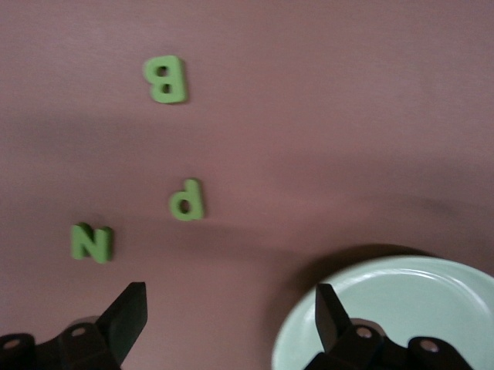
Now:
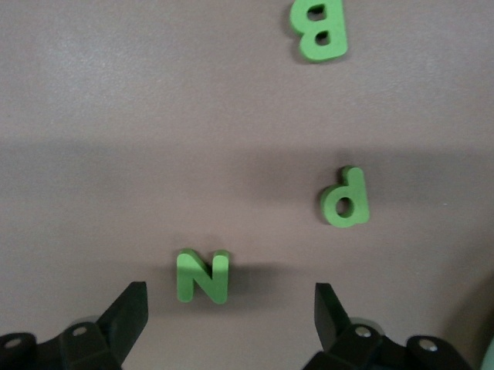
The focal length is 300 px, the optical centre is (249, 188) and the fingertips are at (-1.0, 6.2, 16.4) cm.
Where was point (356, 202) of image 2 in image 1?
[193, 204]
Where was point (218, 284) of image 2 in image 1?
[100, 250]
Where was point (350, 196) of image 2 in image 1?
[188, 199]
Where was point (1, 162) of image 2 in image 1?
out of view
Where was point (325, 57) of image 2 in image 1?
[168, 101]
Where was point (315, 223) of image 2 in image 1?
[164, 215]
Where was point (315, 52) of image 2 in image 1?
[161, 98]
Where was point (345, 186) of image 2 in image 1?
[184, 192]
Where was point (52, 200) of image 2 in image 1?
out of view
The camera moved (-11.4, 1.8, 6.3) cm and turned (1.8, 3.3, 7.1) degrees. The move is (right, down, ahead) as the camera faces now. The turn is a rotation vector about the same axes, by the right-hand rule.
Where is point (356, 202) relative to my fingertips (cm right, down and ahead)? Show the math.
Same point in image 1: (193, 204)
Lens distortion: small
With the camera's turn undone = (193, 204) rotated by (-1.8, -3.3, -7.1) degrees = (178, 222)
Shift in x = 178 - 356 = -178 px
Pixels from centre = 178 - 249 = -71 px
Depth = (focal length * move right - pixels from centre * move ahead) / shift = (300 * (-11.4) - (-71) * 6.3) / (-178) = (-3420 - (-447.3)) / (-178) = -2972.7 / (-178) = 16.7 cm
Right of the camera = (x - centre x) * depth / focal length = (356 - 249) * 16.7 / 300 = 6.0 cm
Down from the camera = (y - centre y) * depth / focal length = (202 - 188) * 16.7 / 300 = 0.8 cm
From the fingertips = (right, down, depth) - fingertips = (6.0, 0.8, 16.7) - (-1.0, 6.2, 16.4) = (7.0, -5.4, 0.3) cm
Is that point where the fingertips would close? no
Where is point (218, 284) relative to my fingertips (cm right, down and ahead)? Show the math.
Same point in image 1: (100, 250)
Lens distortion: small
With the camera's turn undone = (100, 250) rotated by (-1.8, -3.3, -7.1) degrees = (86, 282)
Shift in x = 86 - 218 = -132 px
Pixels from centre = 86 - 249 = -163 px
Depth = (focal length * move right - pixels from centre * move ahead) / shift = (300 * (-11.4) - (-163) * 6.3) / (-132) = (-3420 - (-1026.9)) / (-132) = -2393.1 / (-132) = 18.1 cm
Right of the camera = (x - centre x) * depth / focal length = (218 - 249) * 18.1 / 300 = -1.9 cm
Down from the camera = (y - centre y) * depth / focal length = (284 - 188) * 18.1 / 300 = 5.8 cm
From the fingertips = (right, down, depth) - fingertips = (-1.9, 5.8, 18.1) - (-1.0, 6.2, 16.4) = (-0.9, -0.4, 1.7) cm
Is that point where the fingertips would close? no
